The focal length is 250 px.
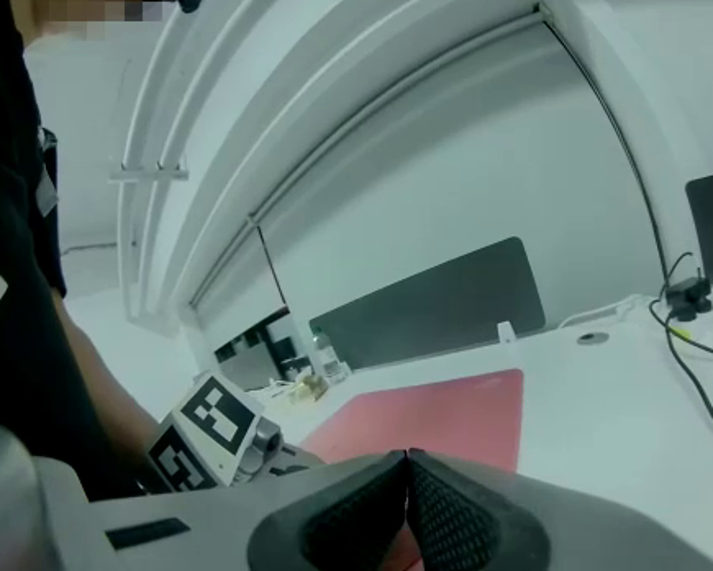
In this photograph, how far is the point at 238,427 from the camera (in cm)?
17.4

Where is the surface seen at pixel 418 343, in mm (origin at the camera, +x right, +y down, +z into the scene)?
(186, 175, 716)

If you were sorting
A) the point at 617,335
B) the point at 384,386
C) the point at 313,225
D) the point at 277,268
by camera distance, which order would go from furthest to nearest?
the point at 277,268
the point at 313,225
the point at 384,386
the point at 617,335

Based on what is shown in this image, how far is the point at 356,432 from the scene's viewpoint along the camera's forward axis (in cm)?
43.7

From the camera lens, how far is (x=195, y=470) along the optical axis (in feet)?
0.428

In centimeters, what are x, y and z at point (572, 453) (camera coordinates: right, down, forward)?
(21.8, 17.0, 15.7)

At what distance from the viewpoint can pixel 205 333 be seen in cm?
276.7

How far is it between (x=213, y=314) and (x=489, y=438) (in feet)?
9.082

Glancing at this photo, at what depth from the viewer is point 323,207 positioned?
1293mm

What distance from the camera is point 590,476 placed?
4.70 inches

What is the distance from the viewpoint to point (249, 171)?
51.97 inches

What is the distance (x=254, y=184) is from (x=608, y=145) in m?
1.648

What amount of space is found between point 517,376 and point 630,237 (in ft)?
2.154

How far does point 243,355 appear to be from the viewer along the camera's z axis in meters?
1.461

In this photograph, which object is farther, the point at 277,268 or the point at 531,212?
the point at 277,268

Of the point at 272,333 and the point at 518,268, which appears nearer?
the point at 518,268

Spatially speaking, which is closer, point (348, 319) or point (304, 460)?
point (304, 460)

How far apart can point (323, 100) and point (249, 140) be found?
1.746ft

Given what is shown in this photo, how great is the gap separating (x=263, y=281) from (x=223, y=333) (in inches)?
42.09

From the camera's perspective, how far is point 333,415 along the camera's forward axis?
57.4 centimetres

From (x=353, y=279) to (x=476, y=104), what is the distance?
2.973 ft

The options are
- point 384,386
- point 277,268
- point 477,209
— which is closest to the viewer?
point 384,386

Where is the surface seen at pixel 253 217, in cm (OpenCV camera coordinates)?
(-69.6, -46.1, 166.8)
